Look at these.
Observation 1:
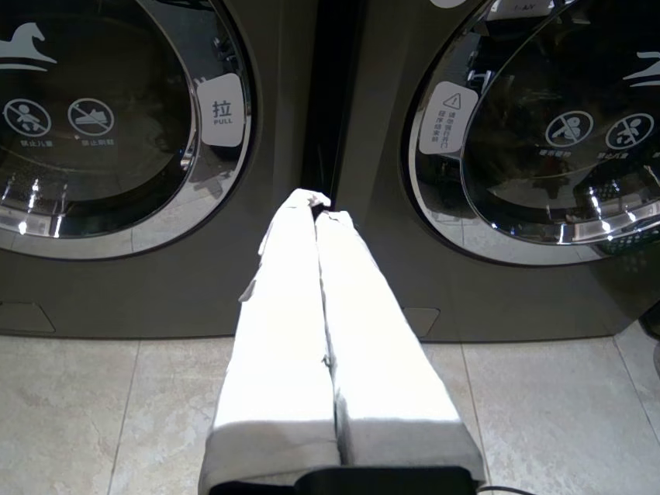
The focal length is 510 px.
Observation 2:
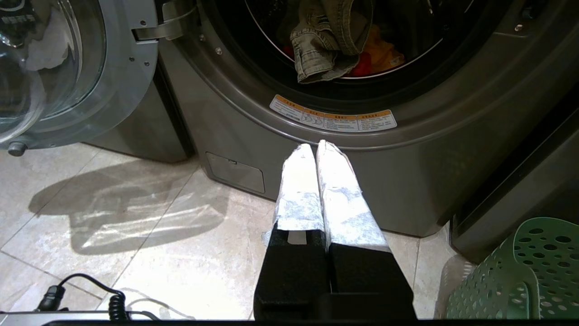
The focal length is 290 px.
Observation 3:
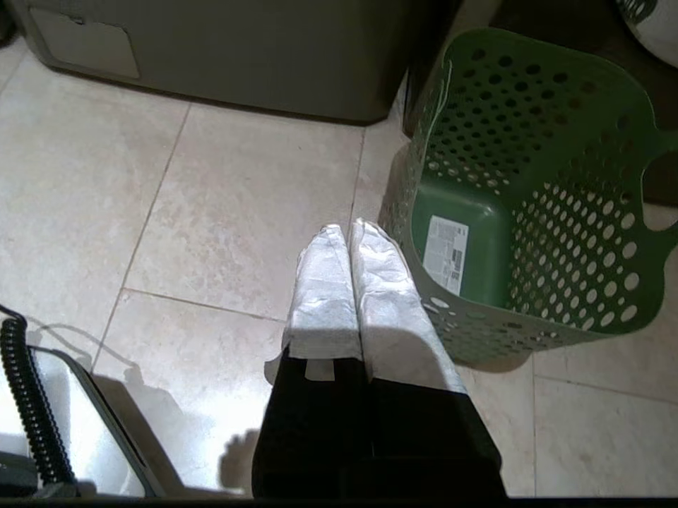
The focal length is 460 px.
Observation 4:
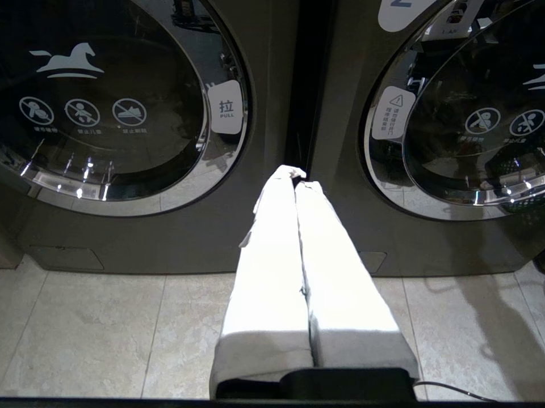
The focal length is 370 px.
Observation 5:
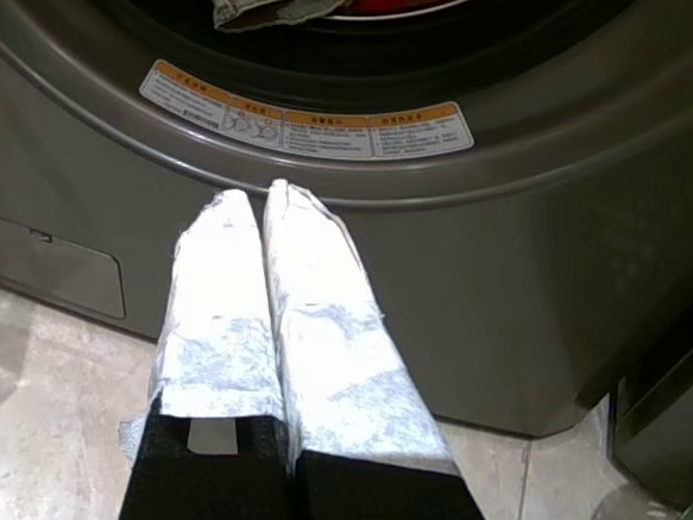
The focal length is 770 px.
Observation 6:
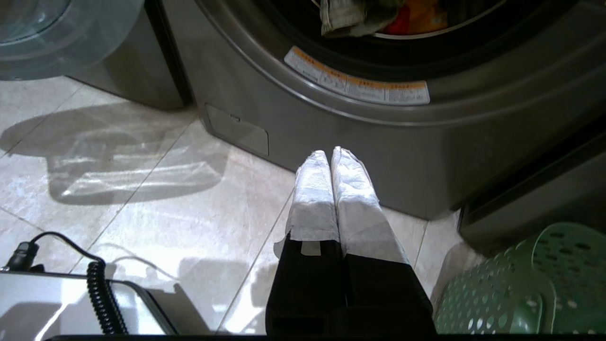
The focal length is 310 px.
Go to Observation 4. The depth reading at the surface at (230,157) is 68.5 cm.
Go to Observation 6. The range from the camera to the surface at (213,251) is 67.4 cm.
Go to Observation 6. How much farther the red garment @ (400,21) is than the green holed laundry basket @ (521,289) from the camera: 12.0 cm.
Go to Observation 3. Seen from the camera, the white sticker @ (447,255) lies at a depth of 81.0 cm.
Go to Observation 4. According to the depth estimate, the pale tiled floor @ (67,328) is 93.6 cm from the camera.
